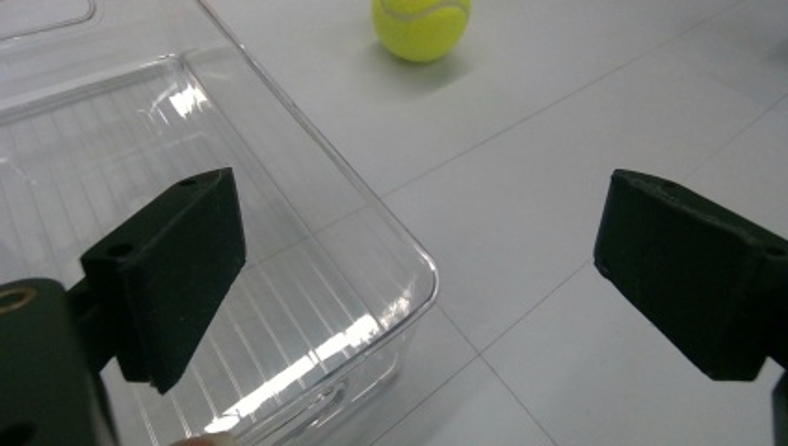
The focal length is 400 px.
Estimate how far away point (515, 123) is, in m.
0.262
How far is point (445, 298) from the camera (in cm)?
18.5
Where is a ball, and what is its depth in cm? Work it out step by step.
Location: (422, 28)
Edge pixels: (376, 31), (463, 31)
Apparent size = 463 − 376 = 87 px
Actual size ≈ 5.7 cm
Distance = focal length × actual size ÷ apparent size = 400 × 5.7 ÷ 87 = 26.2 cm
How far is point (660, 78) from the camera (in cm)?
31.0
